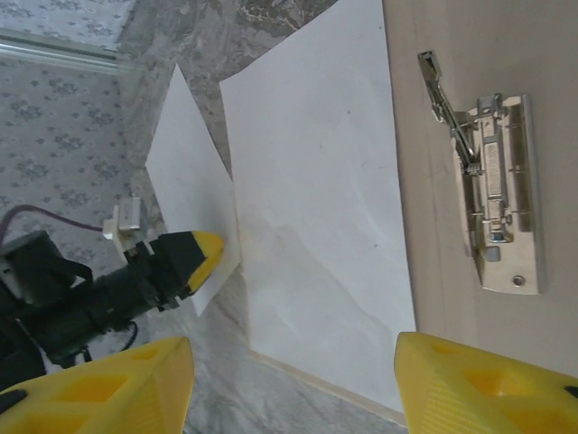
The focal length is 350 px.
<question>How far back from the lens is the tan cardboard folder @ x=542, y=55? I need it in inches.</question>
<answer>I'd say 6.6 in.</answer>
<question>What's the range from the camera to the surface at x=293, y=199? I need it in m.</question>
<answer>Roughly 0.320 m from the viewpoint.</answer>
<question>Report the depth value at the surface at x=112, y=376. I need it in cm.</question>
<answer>Roughly 7.1 cm.</answer>
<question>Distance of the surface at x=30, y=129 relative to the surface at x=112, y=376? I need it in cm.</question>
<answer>About 78.8 cm apart.</answer>
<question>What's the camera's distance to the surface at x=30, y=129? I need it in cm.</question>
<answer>67.4 cm or so.</answer>
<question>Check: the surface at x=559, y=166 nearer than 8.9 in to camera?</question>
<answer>yes</answer>
